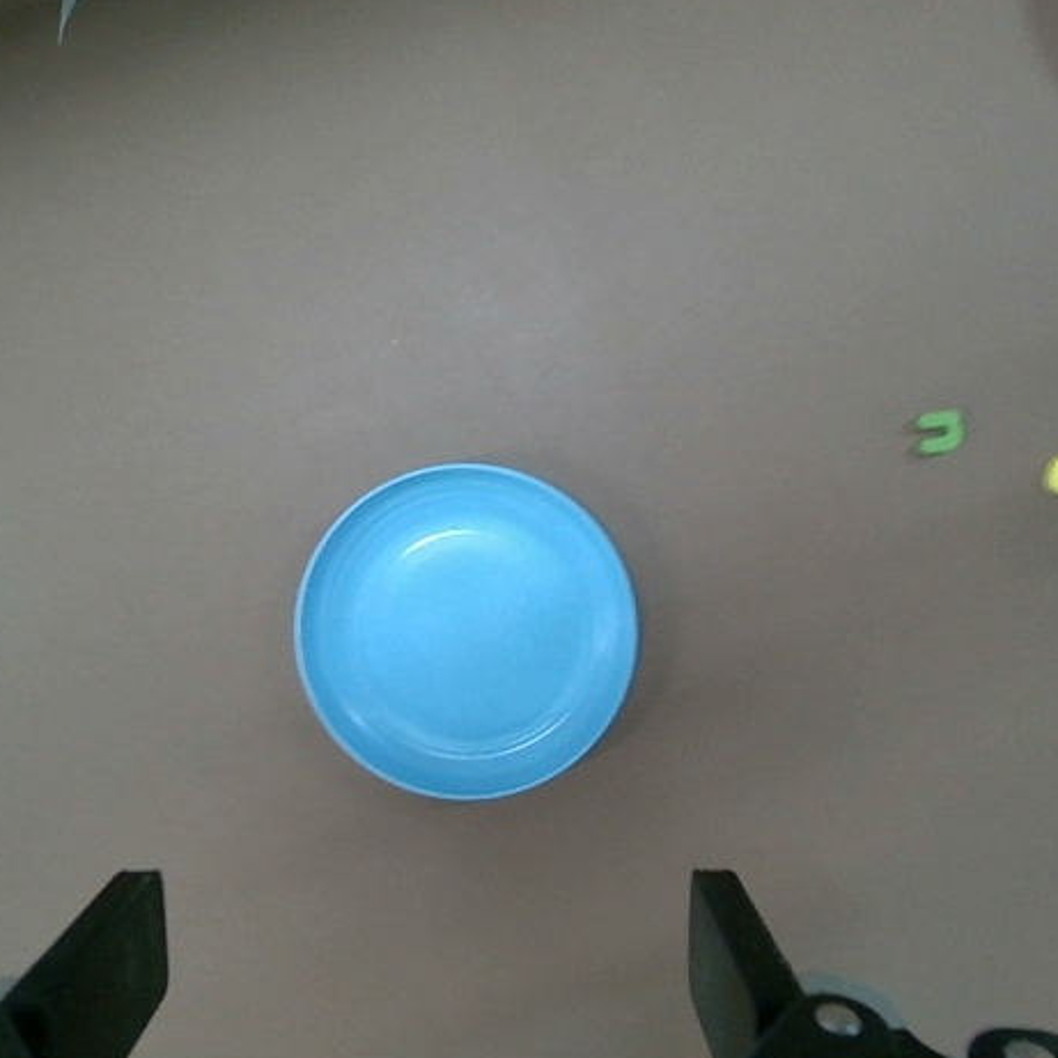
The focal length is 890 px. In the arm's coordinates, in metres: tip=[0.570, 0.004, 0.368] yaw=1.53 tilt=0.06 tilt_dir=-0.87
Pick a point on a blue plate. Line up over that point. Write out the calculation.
Blue plate: at (467, 616)
Going straight down, the gripper lands at: (496, 577)
Offset right in the image: about -0.018 m
Offset up in the image: about -0.023 m
Image right, in the arm's axes = (cos(yaw), sin(yaw)) = (cos(1.53), sin(1.53)) = (0.041, 0.999)
Image up, in the arm's axes = (-sin(yaw), cos(yaw)) = (-0.999, 0.041)
Move = offset right * image right + offset up * image up = -0.018 * (0.041, 0.999) + (-0.023) * (-0.999, 0.041) = (0.022, -0.019) m
New position = tip + move = (0.570, 0.004) + (0.022, -0.019) = (0.592, -0.015) m
Length of the move = sqrt(0.022^2 + (-0.019)^2) = 0.029 m
Lined up before moving (within 0.02 m)? 0.029 >= 0.02, so no
